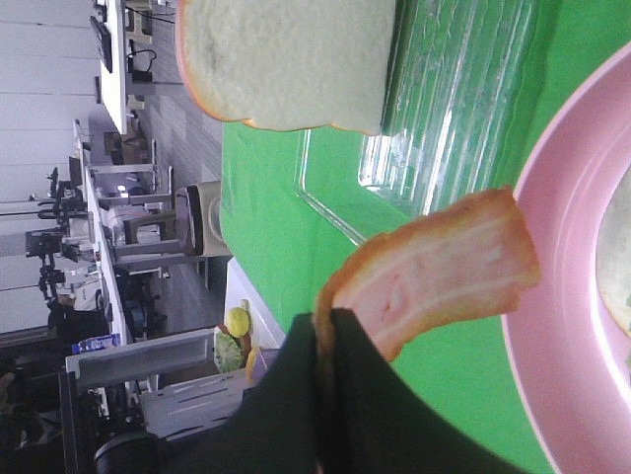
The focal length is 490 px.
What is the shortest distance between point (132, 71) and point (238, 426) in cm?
215.1

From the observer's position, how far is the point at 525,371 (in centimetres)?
21.0

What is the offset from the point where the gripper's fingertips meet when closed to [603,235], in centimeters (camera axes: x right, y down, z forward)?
(10.6, -2.5, 6.2)

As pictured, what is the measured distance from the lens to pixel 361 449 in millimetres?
65

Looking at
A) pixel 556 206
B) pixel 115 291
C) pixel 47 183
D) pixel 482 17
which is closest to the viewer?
pixel 556 206

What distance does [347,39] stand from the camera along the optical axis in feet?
0.996

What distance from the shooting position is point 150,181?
4.604m

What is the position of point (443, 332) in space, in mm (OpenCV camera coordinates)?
(78, 69, 302)

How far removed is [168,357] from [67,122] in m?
3.618

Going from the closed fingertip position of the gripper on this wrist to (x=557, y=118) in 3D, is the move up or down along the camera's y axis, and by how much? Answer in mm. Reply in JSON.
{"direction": "up", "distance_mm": 69}

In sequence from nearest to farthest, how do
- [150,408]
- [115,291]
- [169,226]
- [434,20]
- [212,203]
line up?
[434,20] → [150,408] → [212,203] → [115,291] → [169,226]

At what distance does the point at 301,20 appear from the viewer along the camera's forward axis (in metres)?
0.288

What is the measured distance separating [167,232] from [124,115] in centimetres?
203.6

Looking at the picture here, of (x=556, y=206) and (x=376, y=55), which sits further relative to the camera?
(x=376, y=55)

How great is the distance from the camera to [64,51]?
4209 millimetres

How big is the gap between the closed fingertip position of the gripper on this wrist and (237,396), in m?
1.108

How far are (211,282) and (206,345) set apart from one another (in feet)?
5.697

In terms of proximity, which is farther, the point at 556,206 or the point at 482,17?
the point at 482,17

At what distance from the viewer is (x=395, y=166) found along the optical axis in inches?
12.89

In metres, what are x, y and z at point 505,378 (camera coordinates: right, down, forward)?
(0.101, 0.084, 0.263)

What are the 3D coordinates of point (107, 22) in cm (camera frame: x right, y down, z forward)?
(-74.5, -70.6, 179.0)

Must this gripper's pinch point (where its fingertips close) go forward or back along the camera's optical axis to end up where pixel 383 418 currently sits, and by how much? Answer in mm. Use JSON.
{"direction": "back", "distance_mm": 47}

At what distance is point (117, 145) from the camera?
4.561m

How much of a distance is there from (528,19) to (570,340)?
146mm

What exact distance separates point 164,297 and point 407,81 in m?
4.611

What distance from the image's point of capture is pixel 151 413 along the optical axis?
1.081m
